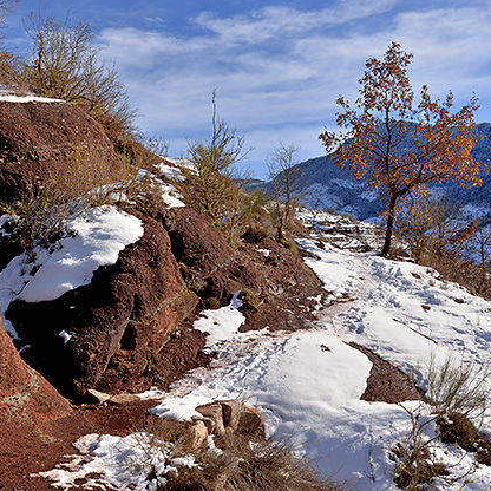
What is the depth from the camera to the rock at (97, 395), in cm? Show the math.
Edges: (85, 392), (108, 400)
Physical size across the view ≈ 27.8 cm
Apparent size = √((108 - 85)² + (400 - 392)²) = 24 px
Focal length ≈ 430 px
Distance from the camera = focal length · physical size / apparent size = 430 · 27.8 / 24 = 498.1 cm
